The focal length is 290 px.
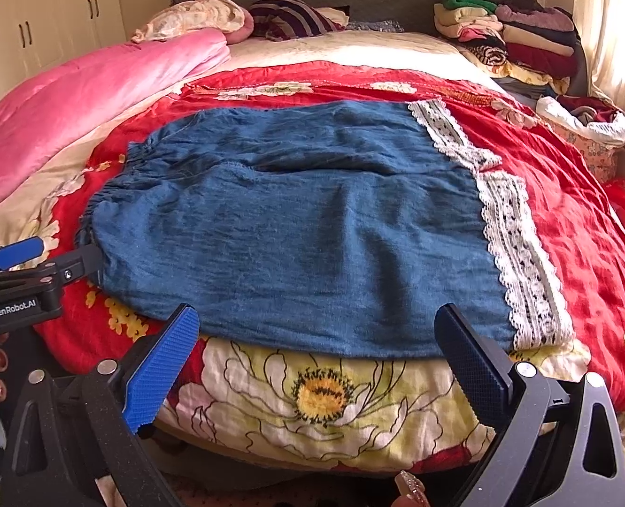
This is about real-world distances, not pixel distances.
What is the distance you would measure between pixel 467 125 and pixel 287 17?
4.531 ft

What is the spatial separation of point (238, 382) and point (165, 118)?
45.6 cm

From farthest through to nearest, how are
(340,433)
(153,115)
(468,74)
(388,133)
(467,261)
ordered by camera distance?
(468,74)
(153,115)
(388,133)
(467,261)
(340,433)

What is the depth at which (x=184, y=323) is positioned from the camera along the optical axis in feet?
0.335

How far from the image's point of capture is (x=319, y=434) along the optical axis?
16.9cm

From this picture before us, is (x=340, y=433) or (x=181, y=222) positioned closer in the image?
(x=340, y=433)

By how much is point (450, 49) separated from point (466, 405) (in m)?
1.440

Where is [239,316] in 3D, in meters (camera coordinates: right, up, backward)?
(-0.053, -0.046, -0.202)

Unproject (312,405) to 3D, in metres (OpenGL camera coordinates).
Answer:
(0.000, -0.103, -0.176)

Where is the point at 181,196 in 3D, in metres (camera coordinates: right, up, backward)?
(-0.132, 0.056, -0.268)

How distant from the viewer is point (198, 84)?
24.03 inches

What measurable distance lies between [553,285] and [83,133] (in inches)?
36.97

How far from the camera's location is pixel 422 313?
0.629 feet

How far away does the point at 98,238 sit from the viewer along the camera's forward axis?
0.221m

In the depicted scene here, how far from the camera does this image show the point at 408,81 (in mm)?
542

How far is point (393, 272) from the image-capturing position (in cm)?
21.5

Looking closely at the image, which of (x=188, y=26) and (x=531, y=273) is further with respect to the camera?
(x=188, y=26)

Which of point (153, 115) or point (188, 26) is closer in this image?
point (153, 115)

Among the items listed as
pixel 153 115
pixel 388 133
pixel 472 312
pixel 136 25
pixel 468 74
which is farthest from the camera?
pixel 136 25

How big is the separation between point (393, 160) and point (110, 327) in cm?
33.4

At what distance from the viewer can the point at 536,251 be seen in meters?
0.213

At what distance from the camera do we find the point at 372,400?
0.574ft

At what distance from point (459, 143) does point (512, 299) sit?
0.263 metres
